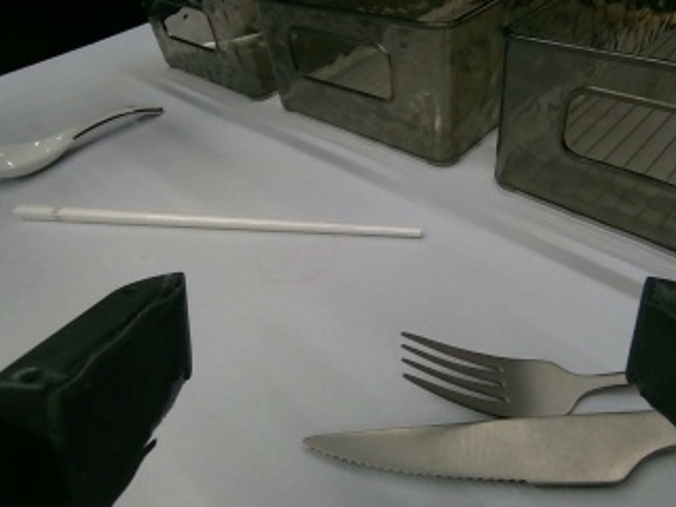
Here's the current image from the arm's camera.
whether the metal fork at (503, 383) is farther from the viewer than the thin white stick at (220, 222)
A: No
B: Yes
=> A: No
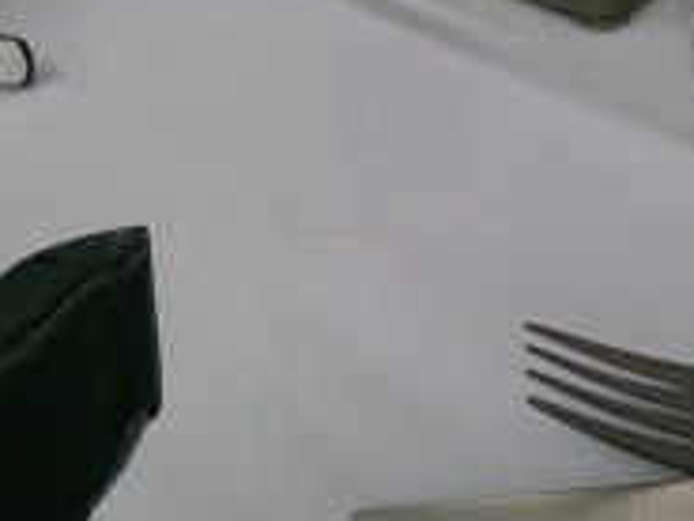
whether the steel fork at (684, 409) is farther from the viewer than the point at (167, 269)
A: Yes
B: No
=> B: No
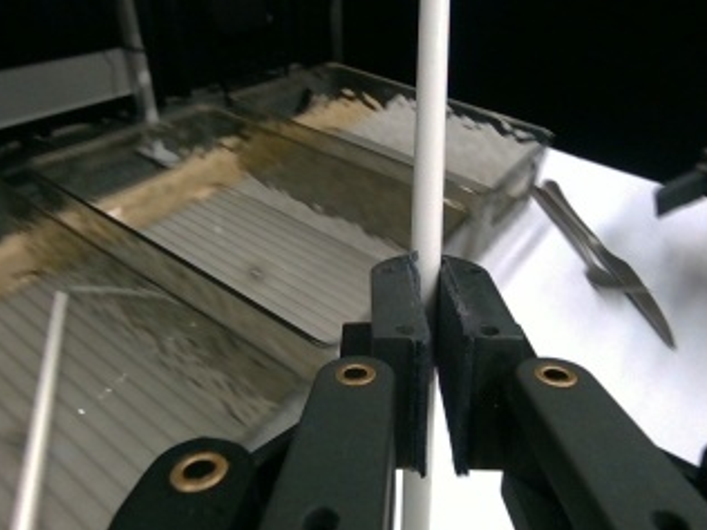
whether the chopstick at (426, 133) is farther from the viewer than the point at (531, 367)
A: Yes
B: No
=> A: Yes
